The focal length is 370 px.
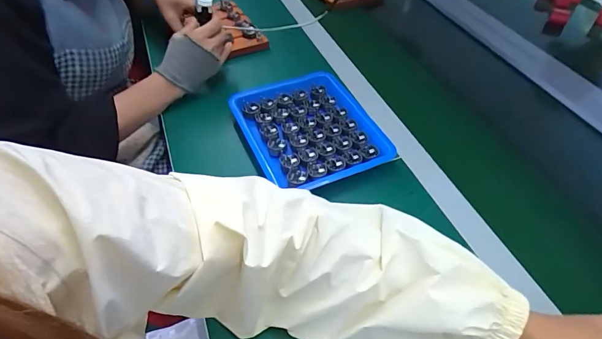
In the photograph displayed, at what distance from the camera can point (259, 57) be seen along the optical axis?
69.1cm

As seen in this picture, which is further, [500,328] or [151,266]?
[500,328]

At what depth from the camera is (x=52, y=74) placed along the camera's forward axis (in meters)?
0.49

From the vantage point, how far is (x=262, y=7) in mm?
944

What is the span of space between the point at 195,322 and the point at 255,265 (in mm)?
305

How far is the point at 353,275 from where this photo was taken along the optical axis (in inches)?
12.66

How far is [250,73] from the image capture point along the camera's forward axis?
0.69 meters

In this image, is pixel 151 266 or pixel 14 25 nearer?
pixel 151 266

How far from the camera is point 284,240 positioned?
11.96 inches

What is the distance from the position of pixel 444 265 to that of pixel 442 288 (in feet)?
0.06

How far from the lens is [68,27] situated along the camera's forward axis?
51.1 centimetres

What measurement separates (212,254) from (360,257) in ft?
0.42

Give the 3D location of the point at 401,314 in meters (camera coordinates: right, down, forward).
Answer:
(0.083, 0.119, 0.299)

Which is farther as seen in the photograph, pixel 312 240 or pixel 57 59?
pixel 57 59

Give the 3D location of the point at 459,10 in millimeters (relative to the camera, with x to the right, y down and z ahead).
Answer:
(500, -502, 1138)

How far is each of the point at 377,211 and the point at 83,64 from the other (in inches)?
18.59

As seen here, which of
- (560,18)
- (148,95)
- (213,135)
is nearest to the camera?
(148,95)

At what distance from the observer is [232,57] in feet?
2.21

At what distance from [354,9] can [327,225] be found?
0.67m

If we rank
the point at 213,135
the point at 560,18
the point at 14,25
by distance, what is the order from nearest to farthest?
the point at 14,25 → the point at 213,135 → the point at 560,18

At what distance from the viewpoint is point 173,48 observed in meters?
0.57

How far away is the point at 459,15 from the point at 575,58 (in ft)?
1.27

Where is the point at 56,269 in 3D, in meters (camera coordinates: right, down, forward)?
(-0.123, 0.050, 0.194)
